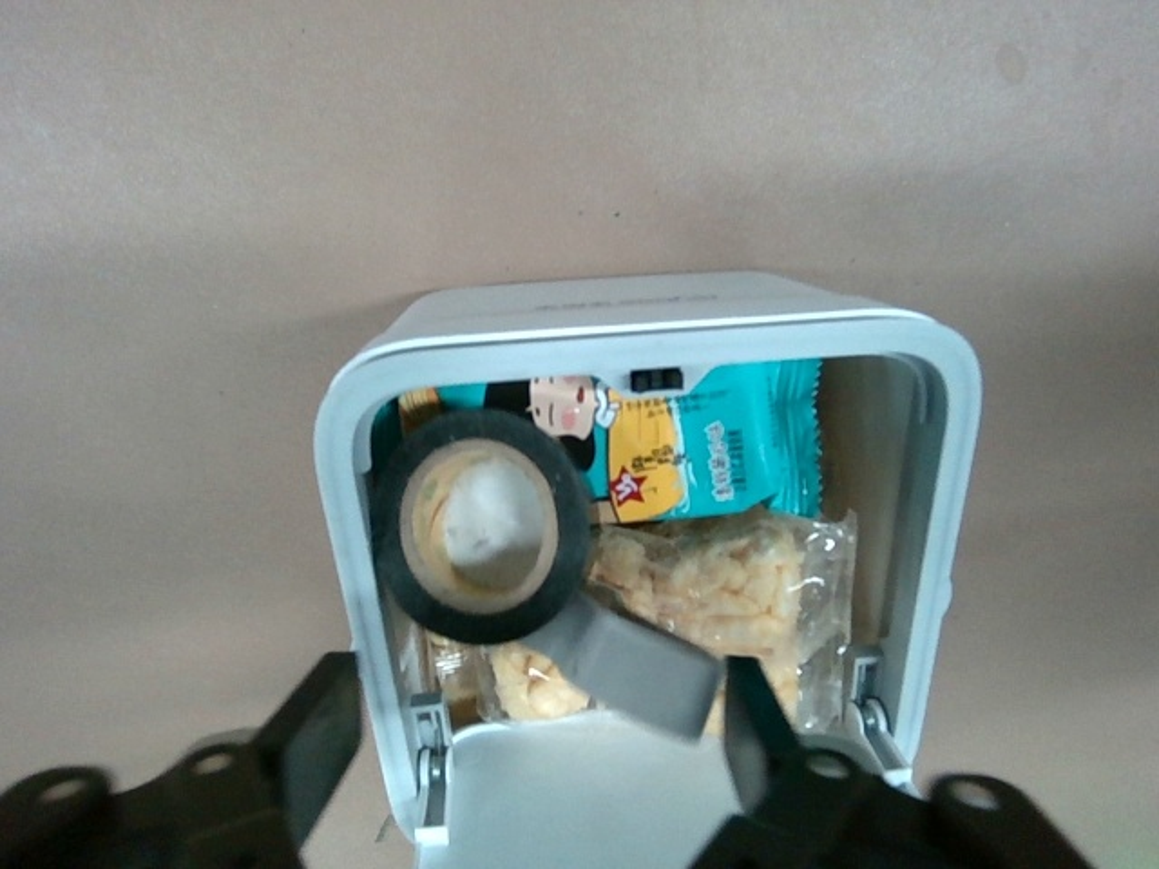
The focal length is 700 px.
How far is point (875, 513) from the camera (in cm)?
18.0
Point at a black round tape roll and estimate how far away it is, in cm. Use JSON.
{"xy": [480, 498], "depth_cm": 16.1}
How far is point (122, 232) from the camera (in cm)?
24.0
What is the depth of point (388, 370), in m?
0.14
